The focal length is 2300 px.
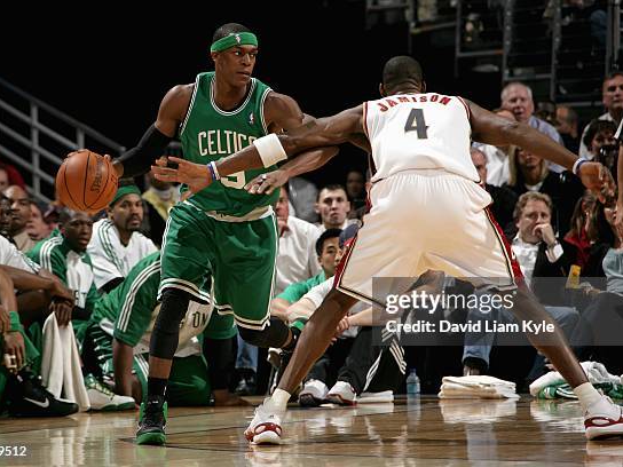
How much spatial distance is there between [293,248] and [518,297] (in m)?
8.37

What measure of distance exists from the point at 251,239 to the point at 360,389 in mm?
3831

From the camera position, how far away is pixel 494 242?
9680mm

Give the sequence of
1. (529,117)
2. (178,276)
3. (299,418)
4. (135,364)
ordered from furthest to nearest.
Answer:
(529,117) → (135,364) → (299,418) → (178,276)

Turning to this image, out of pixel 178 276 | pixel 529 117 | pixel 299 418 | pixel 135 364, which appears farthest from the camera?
pixel 529 117

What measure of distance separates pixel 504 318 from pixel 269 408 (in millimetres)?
6701

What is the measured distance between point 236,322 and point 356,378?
3.40 m

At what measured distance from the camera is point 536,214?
649 inches

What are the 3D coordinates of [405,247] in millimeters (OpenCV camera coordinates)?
(395, 60, 9594)

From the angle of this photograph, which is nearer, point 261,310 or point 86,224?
point 261,310

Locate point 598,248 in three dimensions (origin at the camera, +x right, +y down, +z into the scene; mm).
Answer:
(1984, 107, 15885)

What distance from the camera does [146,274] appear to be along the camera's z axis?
14.3m

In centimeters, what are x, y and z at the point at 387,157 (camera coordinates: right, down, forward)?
(32, -32, 976)

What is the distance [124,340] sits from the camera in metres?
14.3

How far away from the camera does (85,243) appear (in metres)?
16.0

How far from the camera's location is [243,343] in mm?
17156

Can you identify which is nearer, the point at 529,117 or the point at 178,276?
the point at 178,276

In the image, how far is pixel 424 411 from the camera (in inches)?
517

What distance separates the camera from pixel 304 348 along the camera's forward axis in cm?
968

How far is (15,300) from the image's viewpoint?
1354cm

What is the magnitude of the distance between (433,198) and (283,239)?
848 centimetres

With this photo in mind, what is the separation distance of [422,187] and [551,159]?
576mm

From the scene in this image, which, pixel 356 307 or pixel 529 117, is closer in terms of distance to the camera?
pixel 356 307
